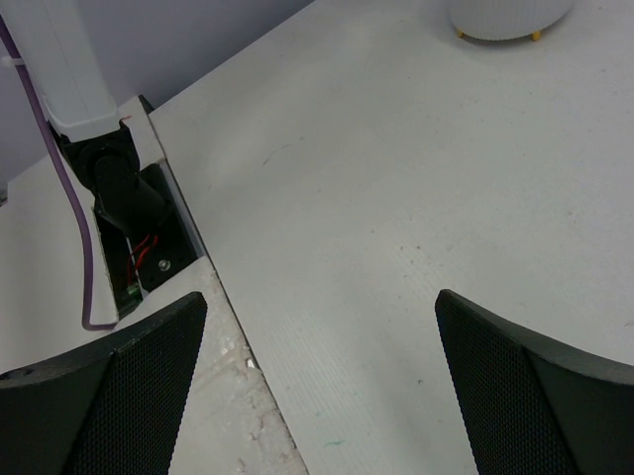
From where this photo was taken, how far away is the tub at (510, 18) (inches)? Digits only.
16.3
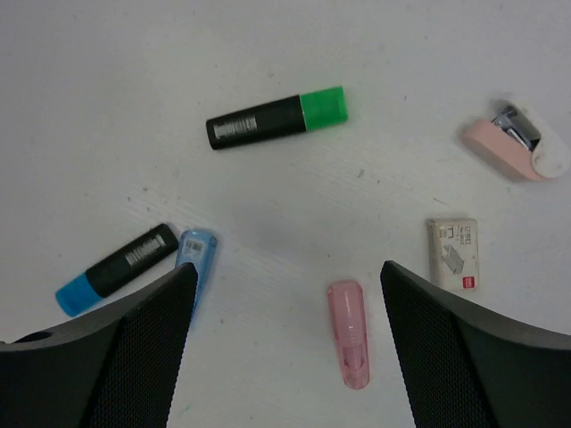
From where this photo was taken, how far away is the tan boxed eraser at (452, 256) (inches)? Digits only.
10.0
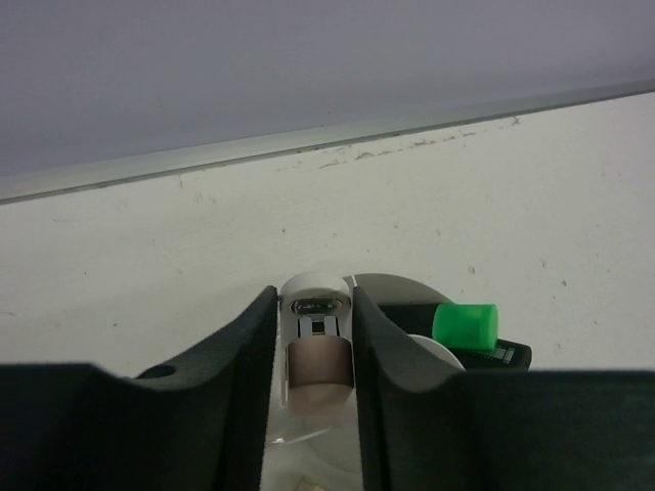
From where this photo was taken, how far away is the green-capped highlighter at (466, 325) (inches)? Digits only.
8.6
